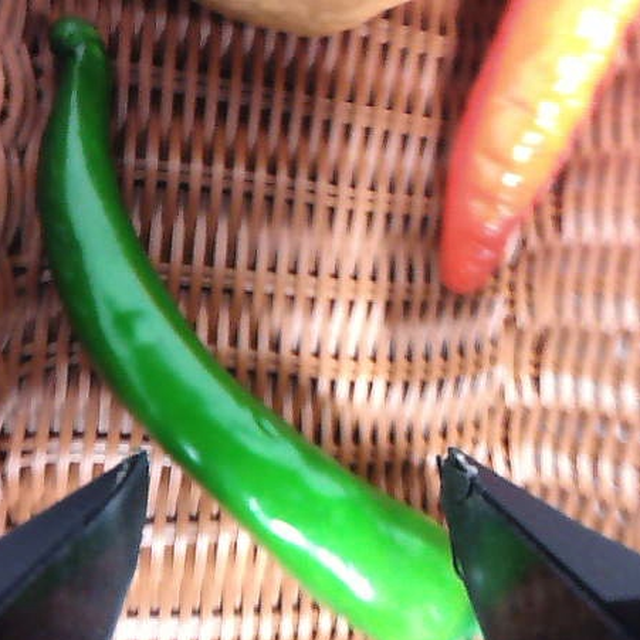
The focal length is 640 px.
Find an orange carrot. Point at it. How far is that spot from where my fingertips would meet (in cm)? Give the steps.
Where the fingertips would meet: at (297, 471), depth ≈ 13.3 cm
Orange carrot: at (530, 119), depth ≈ 15.2 cm
Forward = object depth − fingertip depth = 15.2 − 13.3 = 1.9 cm
Right of the fingertips ≈ 5.5 cm
Down from the fingertips ≈ -7.9 cm
Straight-line distance = √(forward² + right² + down²) = √(1.9² + 5.5² + (-7.9)²) = 9.8 cm
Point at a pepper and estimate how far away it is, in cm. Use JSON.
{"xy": [205, 412], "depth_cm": 13.6}
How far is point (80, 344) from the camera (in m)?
0.15
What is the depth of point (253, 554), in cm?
16.8
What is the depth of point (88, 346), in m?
0.14
